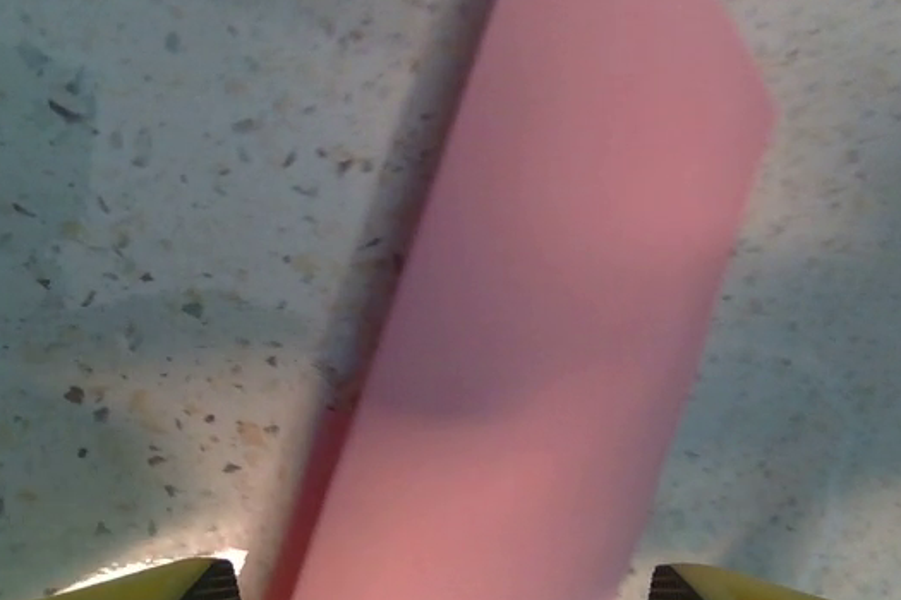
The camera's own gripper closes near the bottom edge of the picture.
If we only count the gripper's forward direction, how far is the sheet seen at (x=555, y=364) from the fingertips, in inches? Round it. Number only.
2
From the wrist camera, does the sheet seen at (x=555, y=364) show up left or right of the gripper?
right
